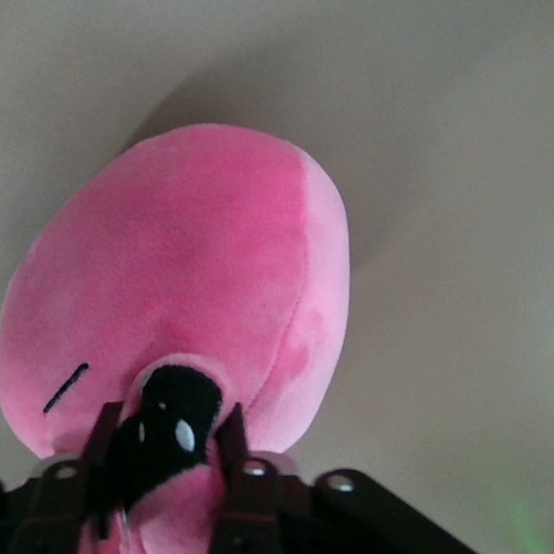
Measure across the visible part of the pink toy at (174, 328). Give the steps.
Real size ≈ 12.2 cm
Endpoints: (48, 223), (300, 434)
Apparent size = sqrt((300 - 48)^2 + (434 - 223)^2) = 329 px
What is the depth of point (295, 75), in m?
0.259
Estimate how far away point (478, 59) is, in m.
0.258
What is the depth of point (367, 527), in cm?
9.5
